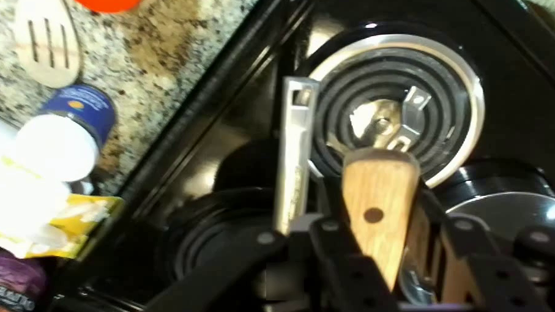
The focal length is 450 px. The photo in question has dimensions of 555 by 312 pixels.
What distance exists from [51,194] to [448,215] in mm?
426

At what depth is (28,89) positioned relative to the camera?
461 millimetres

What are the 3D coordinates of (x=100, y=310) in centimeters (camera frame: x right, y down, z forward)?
(-22.3, 19.5, 57.0)

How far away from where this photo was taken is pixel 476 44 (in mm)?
381

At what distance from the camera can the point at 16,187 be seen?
459 millimetres

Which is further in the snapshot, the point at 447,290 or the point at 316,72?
the point at 316,72

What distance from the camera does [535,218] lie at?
45.4cm

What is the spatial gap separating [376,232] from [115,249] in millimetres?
430

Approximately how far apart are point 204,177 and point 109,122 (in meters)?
0.110

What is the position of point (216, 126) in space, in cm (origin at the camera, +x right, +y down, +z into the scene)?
(-5.7, -2.8, 42.9)

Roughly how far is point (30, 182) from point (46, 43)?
0.136m

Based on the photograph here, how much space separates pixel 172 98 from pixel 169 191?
97 millimetres

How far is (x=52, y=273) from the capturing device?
22.30 inches

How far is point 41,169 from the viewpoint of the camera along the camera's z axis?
16.45 inches

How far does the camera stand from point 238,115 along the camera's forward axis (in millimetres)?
423

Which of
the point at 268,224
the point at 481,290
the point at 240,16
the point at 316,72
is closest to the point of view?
the point at 481,290

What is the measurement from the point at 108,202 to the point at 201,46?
200mm

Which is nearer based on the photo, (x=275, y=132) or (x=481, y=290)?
(x=481, y=290)

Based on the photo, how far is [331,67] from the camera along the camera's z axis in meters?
0.381

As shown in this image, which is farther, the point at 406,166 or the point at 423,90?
the point at 423,90

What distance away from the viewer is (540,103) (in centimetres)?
41.2

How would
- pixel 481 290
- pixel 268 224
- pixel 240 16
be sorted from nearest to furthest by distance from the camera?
pixel 481 290 → pixel 240 16 → pixel 268 224

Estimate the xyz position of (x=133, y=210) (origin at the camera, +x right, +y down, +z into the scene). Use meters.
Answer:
(-0.154, 0.059, 0.486)
